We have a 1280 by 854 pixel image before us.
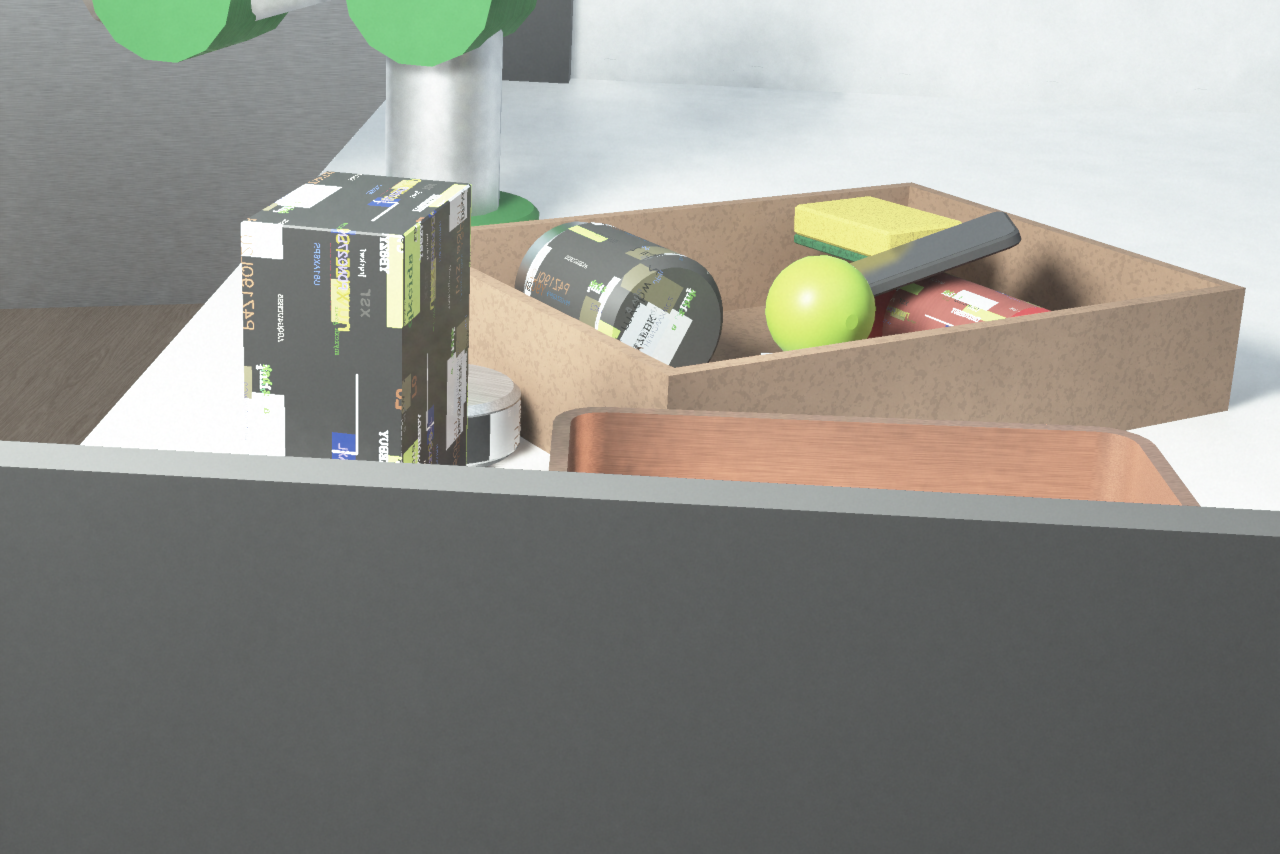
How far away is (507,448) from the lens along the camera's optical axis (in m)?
1.065

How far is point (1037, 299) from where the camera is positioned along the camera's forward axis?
4.319ft

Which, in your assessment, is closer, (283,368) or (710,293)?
(283,368)

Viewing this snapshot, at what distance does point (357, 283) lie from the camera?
0.780 metres

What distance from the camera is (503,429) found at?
105.8 centimetres

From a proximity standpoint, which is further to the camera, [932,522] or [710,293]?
[710,293]

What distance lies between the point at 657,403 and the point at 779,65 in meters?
1.280

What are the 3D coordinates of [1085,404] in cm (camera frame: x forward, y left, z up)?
(113.8, -24.8, 1.3)

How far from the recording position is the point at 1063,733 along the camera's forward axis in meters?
0.573

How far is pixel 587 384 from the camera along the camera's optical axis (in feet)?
3.410

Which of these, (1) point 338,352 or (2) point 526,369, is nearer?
(1) point 338,352

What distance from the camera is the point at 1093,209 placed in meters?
1.710

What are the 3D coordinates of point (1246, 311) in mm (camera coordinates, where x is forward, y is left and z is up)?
(1422, -421, 80)

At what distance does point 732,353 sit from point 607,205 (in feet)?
1.353

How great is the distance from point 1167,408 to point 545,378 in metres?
0.368

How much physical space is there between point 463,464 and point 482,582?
13.23 inches

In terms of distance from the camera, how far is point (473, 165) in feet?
4.674

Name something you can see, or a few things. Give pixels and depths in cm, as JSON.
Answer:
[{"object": "sponge", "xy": [862, 226], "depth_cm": 127.2}]
